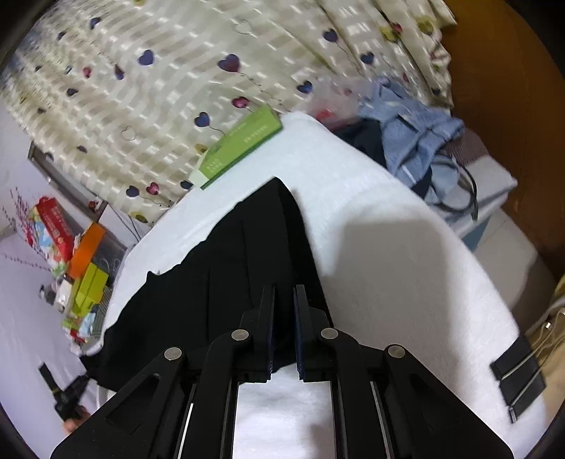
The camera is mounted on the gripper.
If I'm looking through this camera, how far away is point column 192, row 364? Measure in cm. Just the number. 6.5
Work out how far point column 291, row 210 is from the camera's viewpoint. Measure in cm. Just the number. 20.3
quick q: point column 181, row 168 under 30cm from the cam? No.
Estimate how far from the lens point column 391, row 103 is. Measure in cm. Just the number. 38.5
